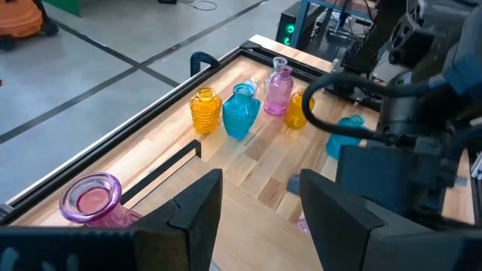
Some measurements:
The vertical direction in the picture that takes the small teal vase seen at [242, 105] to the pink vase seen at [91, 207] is down.
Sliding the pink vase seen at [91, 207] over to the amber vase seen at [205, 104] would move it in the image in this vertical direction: up.
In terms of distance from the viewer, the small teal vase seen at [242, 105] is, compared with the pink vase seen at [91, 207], farther.
